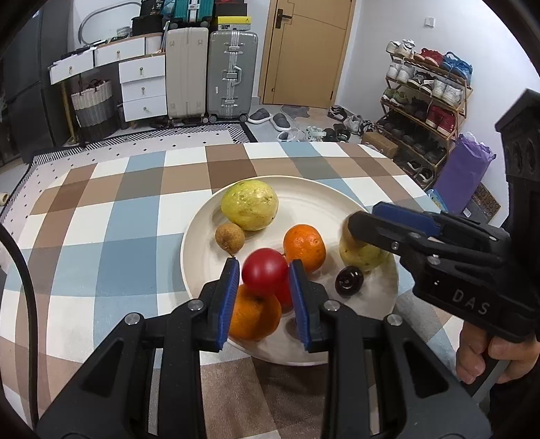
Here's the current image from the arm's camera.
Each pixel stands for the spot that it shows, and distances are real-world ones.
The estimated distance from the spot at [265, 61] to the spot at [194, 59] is 0.929 metres.
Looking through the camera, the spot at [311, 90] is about 2.196 metres away.
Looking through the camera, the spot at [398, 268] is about 0.229 metres away.
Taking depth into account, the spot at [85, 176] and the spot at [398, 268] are 0.508 metres apart.
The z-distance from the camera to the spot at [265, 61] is 1.797 metres.
